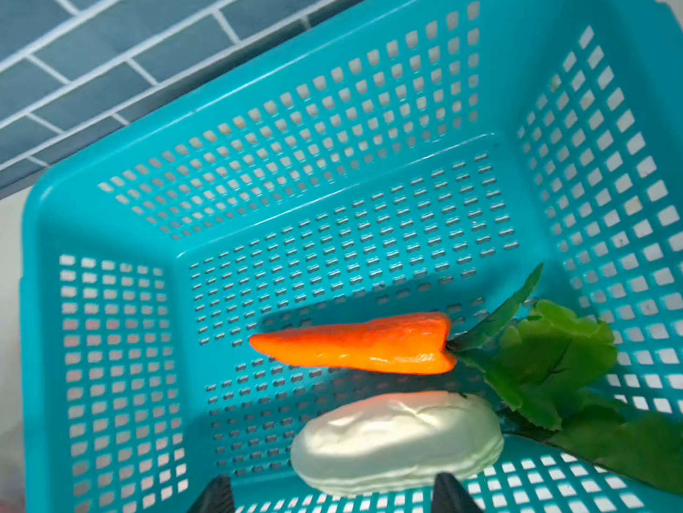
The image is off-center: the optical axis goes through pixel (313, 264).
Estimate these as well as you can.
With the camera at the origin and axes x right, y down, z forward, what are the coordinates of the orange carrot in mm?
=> 21, 33, 227
